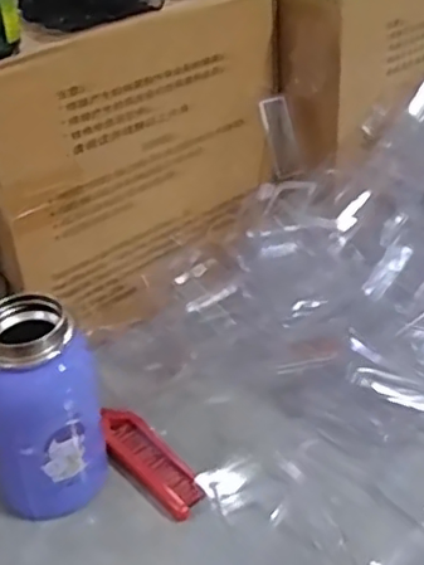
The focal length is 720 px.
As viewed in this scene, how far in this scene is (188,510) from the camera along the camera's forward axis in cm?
51.3

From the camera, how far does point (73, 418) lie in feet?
1.541

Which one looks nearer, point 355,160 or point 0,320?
point 0,320

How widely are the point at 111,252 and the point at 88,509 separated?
0.199 meters

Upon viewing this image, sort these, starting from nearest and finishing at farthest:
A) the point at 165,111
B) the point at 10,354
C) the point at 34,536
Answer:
1. the point at 10,354
2. the point at 34,536
3. the point at 165,111

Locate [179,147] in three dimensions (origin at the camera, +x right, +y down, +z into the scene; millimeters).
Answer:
(-28, -117, 616)

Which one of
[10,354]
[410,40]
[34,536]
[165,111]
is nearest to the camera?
[10,354]

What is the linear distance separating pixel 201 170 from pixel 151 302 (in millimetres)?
128

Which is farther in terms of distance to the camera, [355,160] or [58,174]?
[355,160]

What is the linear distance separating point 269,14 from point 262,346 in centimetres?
28.6

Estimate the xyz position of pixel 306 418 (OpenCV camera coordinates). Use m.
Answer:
(0.070, 0.098, 0.553)

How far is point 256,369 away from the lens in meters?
0.579

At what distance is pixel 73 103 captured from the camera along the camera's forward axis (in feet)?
1.714

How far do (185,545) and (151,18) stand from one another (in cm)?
37.3

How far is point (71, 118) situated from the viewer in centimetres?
52.7

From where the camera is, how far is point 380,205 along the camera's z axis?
636mm

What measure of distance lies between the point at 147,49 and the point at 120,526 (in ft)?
1.122

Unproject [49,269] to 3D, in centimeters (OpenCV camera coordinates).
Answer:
(-12.9, -1.2, 58.4)

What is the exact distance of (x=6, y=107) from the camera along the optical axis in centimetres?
49.0

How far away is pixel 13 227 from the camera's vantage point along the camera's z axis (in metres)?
0.545

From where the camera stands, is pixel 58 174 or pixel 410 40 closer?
pixel 58 174

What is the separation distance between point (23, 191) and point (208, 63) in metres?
0.188

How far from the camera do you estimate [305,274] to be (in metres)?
0.597
